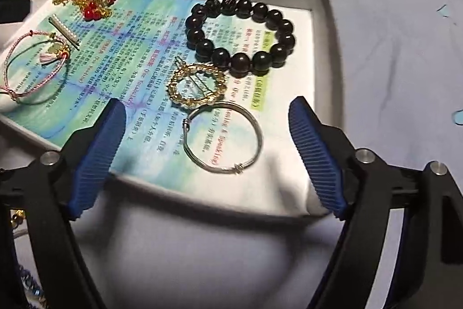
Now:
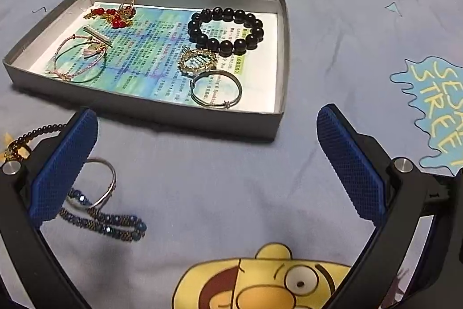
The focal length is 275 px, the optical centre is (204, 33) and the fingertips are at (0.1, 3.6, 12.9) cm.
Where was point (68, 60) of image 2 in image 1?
[23, 66]
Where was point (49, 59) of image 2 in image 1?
[0, 63]
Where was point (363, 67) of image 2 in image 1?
[424, 100]
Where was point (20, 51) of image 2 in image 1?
out of view
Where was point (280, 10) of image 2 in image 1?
[319, 6]
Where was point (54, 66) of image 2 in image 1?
[5, 75]
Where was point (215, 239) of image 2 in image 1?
out of view
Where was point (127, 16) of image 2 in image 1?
[106, 3]
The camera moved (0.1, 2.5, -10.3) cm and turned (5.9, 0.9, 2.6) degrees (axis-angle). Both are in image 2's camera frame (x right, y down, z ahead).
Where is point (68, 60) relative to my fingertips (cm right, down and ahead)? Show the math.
In image 1: (23, 66)
Lens distortion: too large to triangulate
Depth ≈ 29.7 cm
Right of the camera ≈ -16.1 cm
Down from the camera ≈ 3.2 cm
Offset = (right, down, depth) − fingertips = (-16.1, 3.2, 29.7) − (0.1, 3.6, 12.9) = (-16.2, -0.4, 16.8) cm
Between the fingers? no
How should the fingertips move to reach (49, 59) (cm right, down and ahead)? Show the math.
In image 1: (0, 63)
Lens distortion: too large to triangulate
Depth ≈ 30.0 cm
Right of the camera ≈ -19.1 cm
Down from the camera ≈ 3.1 cm
Offset = (right, down, depth) − fingertips = (-19.1, 3.1, 30.0) − (0.1, 3.6, 12.9) = (-19.2, -0.5, 17.1) cm
Between the fingers? no
